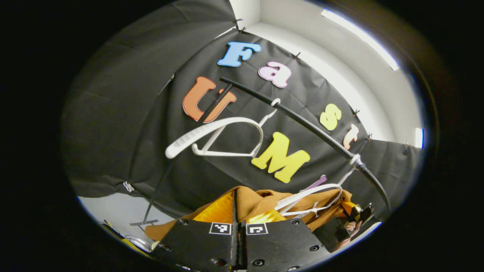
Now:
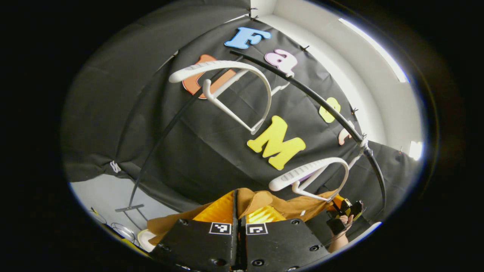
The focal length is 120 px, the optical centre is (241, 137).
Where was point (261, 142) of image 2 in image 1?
[265, 159]
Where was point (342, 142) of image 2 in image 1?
[347, 147]
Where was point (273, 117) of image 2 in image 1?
[274, 133]
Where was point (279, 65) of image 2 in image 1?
[273, 79]
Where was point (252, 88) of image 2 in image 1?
[250, 108]
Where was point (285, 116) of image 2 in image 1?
[286, 131]
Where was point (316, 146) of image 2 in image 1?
[321, 155]
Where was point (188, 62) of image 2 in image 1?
[185, 86]
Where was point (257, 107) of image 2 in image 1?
hidden
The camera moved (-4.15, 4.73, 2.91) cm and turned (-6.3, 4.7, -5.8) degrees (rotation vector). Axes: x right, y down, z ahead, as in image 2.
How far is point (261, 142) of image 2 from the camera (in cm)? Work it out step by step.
Match in image 1: (265, 159)
Lens distortion: small
Without the rotation = (265, 159) rotated by (6.3, -4.7, 5.8) degrees = (253, 147)
Parallax in x = 253 - 261 = -8 px, too small to triangulate
Estimated depth ≈ 68.1 cm
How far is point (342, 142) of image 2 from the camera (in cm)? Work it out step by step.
Match in image 1: (347, 147)
Lens distortion: too large to triangulate
Estimated depth ≈ 70.0 cm
